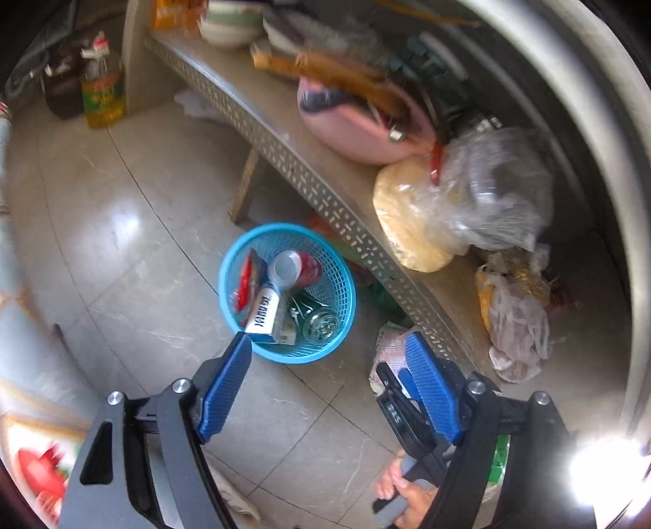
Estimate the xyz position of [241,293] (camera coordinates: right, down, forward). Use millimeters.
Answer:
(-138, 32, 393)

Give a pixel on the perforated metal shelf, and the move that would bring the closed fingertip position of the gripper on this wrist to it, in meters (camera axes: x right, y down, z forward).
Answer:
(309, 171), offset (-0.025, -0.183, 0.209)

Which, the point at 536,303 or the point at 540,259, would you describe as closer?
the point at 536,303

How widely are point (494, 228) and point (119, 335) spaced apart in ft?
2.370

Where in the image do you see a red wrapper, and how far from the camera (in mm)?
(246, 280), 395 mm

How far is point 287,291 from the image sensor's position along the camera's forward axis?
444 millimetres

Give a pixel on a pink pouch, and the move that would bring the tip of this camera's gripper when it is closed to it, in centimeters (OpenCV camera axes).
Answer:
(354, 130), offset (3.8, -22.9, 16.7)

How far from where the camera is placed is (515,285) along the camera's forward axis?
391mm

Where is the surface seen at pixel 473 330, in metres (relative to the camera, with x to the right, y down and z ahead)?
(0.269, 0.103, 0.393)

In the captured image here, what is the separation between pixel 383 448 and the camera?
618 mm

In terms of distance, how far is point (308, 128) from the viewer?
355mm

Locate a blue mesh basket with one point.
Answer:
(344,285)

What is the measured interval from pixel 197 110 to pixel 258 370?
2.803ft

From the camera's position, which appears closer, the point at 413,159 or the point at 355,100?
the point at 355,100

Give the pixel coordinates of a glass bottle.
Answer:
(320, 321)

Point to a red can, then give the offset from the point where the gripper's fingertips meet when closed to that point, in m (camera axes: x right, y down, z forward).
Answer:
(296, 267), offset (-0.052, -0.047, 0.310)

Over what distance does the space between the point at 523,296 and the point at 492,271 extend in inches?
3.40

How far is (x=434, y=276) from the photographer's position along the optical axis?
379 mm

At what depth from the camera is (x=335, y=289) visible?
0.514 m

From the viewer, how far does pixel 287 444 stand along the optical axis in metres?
0.508

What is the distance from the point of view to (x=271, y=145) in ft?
1.132

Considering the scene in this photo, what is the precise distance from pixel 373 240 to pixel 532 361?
41.3cm

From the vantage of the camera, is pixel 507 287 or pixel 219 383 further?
pixel 507 287
